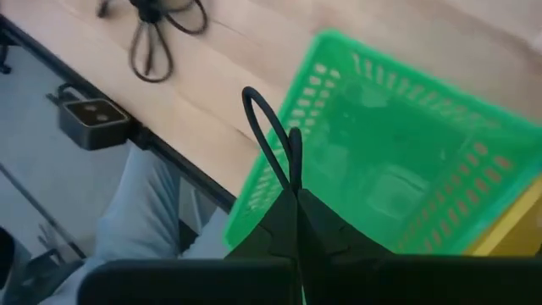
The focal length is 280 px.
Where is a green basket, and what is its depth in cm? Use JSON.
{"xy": [398, 161], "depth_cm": 18.4}
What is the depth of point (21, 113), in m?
1.92
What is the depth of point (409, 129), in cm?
17.7
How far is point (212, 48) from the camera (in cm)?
22.7
